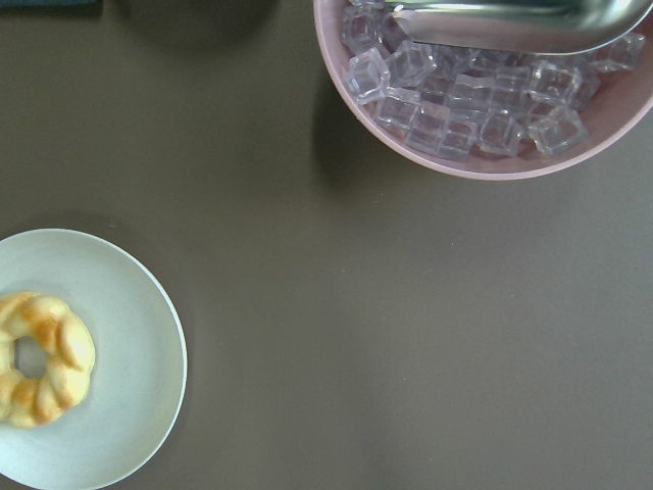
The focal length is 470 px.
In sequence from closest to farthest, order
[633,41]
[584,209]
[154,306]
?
[633,41] < [584,209] < [154,306]

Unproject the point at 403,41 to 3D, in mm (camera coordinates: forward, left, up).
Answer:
(287, -46, 123)

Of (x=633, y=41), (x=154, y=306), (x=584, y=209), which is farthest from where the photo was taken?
(x=154, y=306)

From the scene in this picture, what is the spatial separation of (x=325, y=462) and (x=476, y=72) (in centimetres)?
29.9

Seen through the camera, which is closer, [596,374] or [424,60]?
[424,60]

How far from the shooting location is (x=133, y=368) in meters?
0.374

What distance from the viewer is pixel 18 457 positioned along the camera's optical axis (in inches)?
14.73

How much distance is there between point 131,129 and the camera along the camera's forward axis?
0.366 metres

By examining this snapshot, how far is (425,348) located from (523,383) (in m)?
0.076

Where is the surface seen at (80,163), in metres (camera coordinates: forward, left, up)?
(0.372, 0.195, 0.063)

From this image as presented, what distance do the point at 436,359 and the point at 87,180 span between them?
304 mm

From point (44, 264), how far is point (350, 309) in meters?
0.245

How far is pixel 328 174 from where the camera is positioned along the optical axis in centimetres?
35.5

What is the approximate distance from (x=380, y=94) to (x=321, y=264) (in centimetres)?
13.2

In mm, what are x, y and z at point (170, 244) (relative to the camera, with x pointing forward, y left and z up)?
(369, 123, -1)

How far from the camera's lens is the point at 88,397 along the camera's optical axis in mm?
378

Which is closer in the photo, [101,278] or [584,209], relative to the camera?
[584,209]

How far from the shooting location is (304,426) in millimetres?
365

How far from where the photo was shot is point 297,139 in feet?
1.166

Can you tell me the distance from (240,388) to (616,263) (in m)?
0.295

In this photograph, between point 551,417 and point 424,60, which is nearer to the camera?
point 424,60

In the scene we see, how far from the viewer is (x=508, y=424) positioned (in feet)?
1.154

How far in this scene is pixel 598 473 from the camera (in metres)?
0.348
